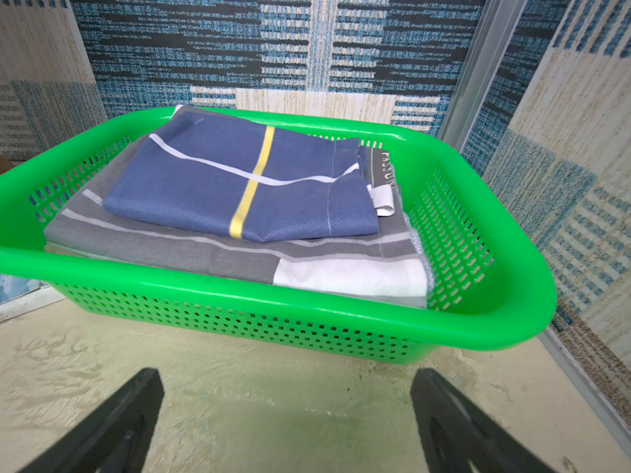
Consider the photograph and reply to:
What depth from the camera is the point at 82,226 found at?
18.3 cm

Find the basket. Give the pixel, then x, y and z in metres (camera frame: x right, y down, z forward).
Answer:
(199,290), at (-0.061, 0.026, 0.132)

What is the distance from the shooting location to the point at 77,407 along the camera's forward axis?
16.4 cm

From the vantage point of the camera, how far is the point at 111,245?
17.8 centimetres

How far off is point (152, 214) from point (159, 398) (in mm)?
144

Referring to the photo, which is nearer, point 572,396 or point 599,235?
point 572,396

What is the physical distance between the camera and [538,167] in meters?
0.338

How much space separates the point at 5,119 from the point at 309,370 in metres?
0.599

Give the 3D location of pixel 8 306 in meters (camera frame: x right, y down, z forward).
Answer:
(-0.256, 0.054, 0.194)

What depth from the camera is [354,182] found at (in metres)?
0.225

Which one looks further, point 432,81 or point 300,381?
point 432,81

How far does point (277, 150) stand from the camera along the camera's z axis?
286mm

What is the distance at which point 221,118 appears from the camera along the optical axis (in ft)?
0.965

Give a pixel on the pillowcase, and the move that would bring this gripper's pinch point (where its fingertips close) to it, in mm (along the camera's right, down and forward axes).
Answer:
[232, 179], offset (-67, -98, 142)

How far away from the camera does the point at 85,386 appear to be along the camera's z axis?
0.173m

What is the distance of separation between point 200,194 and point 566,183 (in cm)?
37.0

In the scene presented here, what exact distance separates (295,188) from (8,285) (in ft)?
0.864

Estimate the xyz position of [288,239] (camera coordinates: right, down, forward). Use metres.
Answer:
(-0.021, 0.002, 0.198)

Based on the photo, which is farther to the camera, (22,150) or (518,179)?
(22,150)
